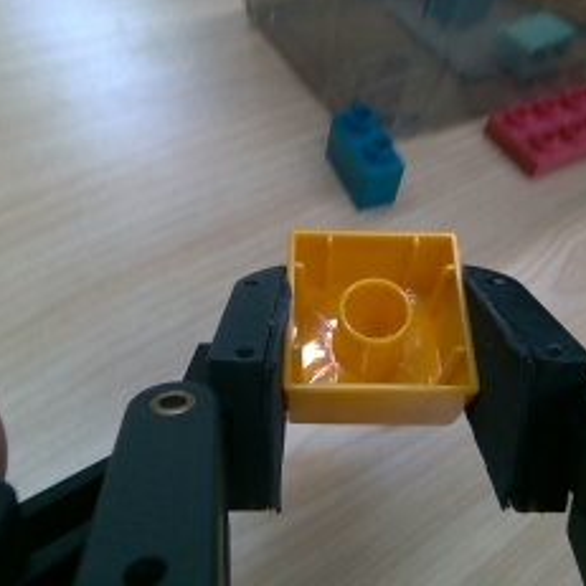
Given the blue brick at (366, 156) and the flat red plate at (564, 125), the object that is smaller in reality is the blue brick.
The horizontal direction the blue brick at (366, 156) must move in the image to reach the flat red plate at (564, 125) is right.
